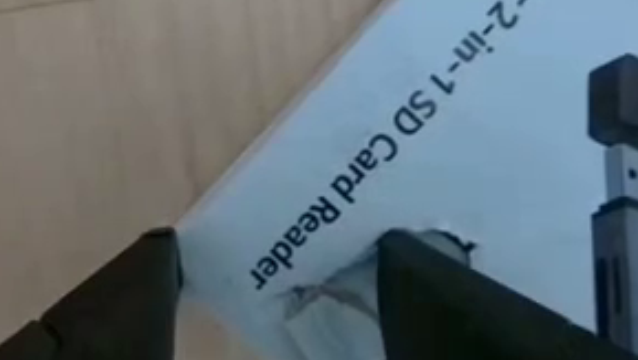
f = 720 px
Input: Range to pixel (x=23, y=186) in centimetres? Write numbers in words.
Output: Eleven centimetres.
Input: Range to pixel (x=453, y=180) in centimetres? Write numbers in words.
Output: Eleven centimetres.
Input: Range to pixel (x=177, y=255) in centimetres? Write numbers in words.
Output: Eleven centimetres.
